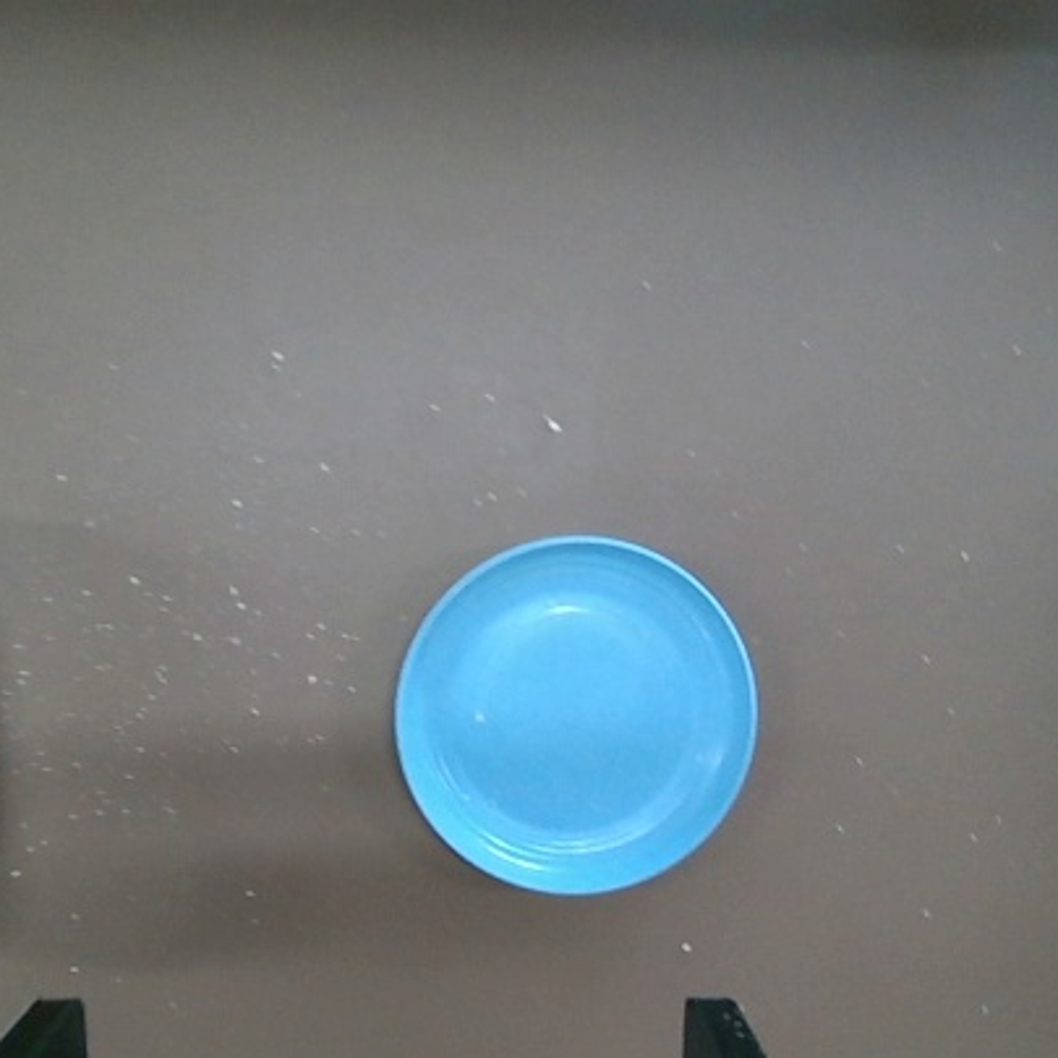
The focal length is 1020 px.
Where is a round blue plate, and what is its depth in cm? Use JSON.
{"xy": [576, 685], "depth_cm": 56.7}
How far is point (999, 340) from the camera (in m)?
0.567
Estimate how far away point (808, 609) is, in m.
0.576
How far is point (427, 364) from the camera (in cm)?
55.0
